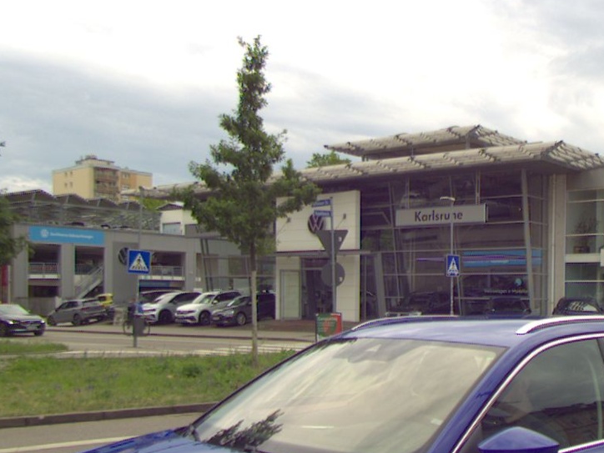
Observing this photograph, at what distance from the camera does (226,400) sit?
3714 mm

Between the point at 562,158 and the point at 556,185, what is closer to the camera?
the point at 562,158

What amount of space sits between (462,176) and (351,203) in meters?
6.12

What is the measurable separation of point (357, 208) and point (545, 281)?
940cm

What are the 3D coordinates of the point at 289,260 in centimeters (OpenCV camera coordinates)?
(-52, 170, 4257)

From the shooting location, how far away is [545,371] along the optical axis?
343 cm

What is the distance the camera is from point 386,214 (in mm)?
40431

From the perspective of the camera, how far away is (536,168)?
35791 mm

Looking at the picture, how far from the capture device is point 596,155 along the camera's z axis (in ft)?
111

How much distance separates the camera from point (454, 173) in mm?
38067

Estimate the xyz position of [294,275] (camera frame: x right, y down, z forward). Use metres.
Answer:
(-0.29, 2.46, 42.38)

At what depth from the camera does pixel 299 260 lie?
139 ft

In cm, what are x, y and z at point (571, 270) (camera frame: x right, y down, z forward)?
(1225, 191, 3664)

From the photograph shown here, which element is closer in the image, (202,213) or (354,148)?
(202,213)

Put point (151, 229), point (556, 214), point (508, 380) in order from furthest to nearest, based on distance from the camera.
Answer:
point (151, 229), point (556, 214), point (508, 380)

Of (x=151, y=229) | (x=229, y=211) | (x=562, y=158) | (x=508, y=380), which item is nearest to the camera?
(x=508, y=380)

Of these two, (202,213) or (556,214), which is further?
(556,214)

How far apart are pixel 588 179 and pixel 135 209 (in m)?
51.4

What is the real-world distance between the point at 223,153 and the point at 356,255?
2319 centimetres

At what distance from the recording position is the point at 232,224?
17.4m

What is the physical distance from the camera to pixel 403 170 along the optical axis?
1490 inches

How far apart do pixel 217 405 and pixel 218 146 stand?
46.0 feet

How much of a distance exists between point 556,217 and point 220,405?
35.1m
